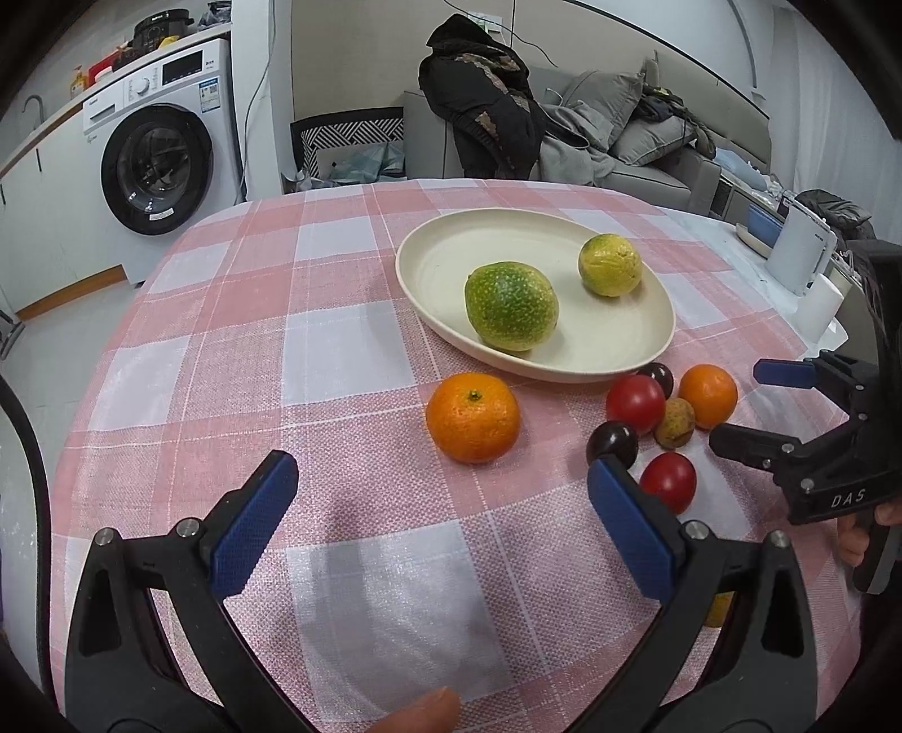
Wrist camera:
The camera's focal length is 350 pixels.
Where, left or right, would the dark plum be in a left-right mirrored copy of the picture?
left
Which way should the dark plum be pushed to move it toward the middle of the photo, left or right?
left
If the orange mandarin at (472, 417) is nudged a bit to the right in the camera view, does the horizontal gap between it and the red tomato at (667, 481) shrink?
yes
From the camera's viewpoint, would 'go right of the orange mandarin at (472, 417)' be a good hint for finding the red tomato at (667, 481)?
yes
